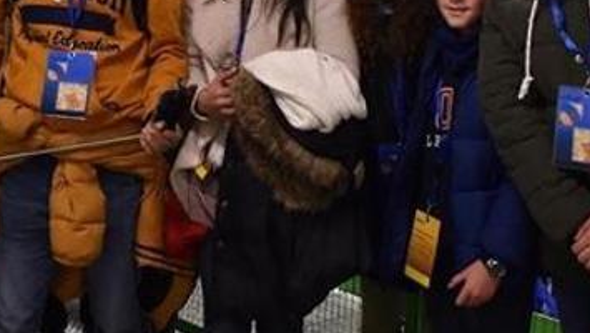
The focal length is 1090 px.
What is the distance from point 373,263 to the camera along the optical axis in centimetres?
226

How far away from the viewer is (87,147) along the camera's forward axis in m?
2.21

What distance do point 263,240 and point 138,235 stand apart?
0.96ft

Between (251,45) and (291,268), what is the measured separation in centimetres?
46

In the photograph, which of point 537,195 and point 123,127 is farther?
point 123,127

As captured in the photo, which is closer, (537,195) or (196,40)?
(537,195)

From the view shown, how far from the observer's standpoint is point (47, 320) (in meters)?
3.23

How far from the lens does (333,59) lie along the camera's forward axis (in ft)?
7.12

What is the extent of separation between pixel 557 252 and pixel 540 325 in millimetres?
1074

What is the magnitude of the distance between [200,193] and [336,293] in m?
1.18

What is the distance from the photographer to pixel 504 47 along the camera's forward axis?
195 centimetres

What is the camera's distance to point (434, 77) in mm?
2163

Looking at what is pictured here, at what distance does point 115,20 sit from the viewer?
220 centimetres

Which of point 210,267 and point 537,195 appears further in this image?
point 210,267

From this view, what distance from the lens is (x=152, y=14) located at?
2.20 meters

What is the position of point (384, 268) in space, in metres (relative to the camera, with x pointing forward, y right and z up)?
(2.24, 0.18, -0.20)

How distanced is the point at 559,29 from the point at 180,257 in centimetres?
94

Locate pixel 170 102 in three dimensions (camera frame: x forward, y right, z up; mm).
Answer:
(2125, -244, 125)

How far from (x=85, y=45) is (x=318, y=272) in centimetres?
66

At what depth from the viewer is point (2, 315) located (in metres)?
2.28

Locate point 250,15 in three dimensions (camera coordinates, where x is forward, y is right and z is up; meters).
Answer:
(2.25, -0.09, 0.31)
